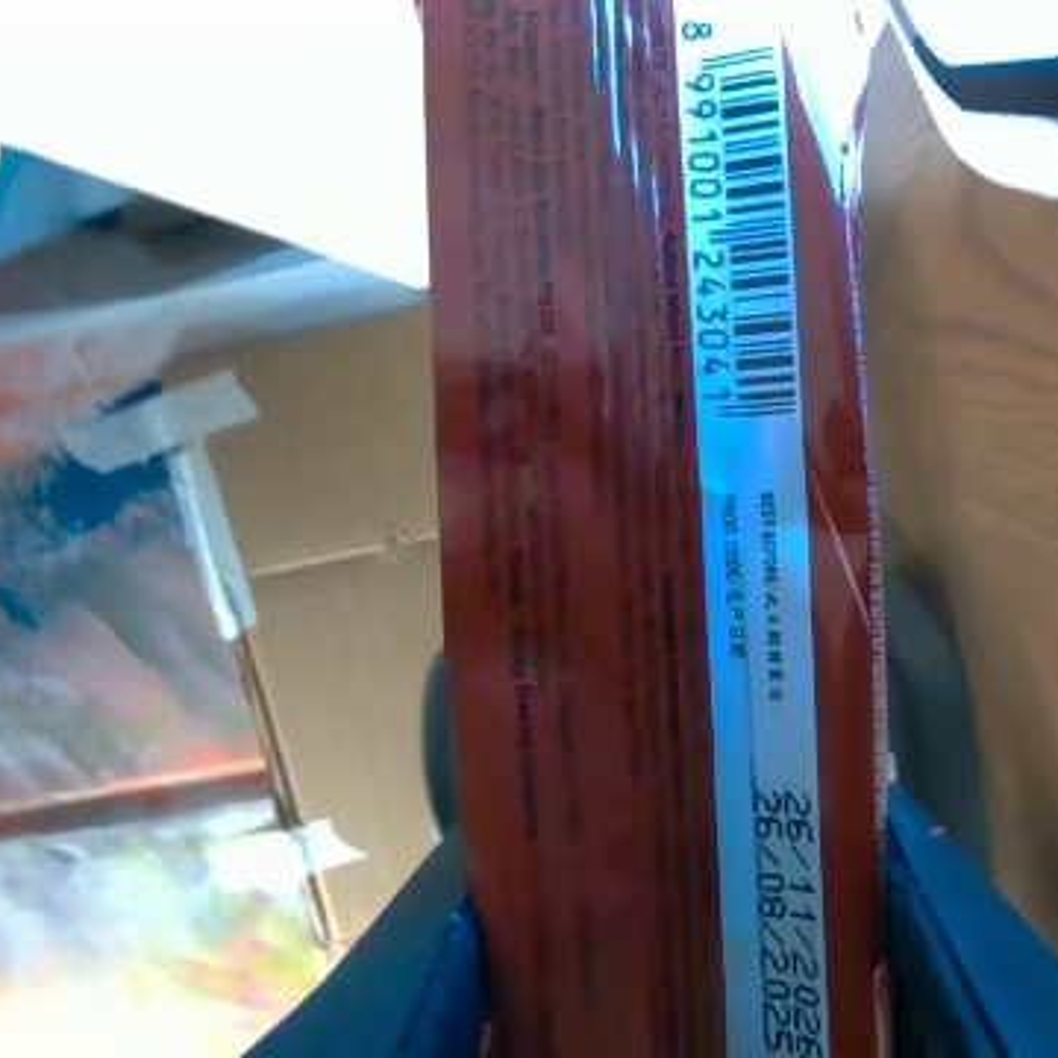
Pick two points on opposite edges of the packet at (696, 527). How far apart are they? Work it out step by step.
Real span: about 3.4 cm
Edge pixels: (442, 535), (874, 522)
Span in pixels = sqrt((874 - 442)^2 + (535 - 522)^2) = 432 px
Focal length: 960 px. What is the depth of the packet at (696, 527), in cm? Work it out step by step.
Distance = focal length * real span / span in pixels = 960 * 3.4 / 432 = 7.6 cm
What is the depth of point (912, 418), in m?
0.527
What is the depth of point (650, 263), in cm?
7.4
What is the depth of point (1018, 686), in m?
0.406
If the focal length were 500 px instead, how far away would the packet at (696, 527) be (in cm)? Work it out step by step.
Distance = focal length * real span / span in pixels = 500 * 3.4 / 432 = 3.9 cm
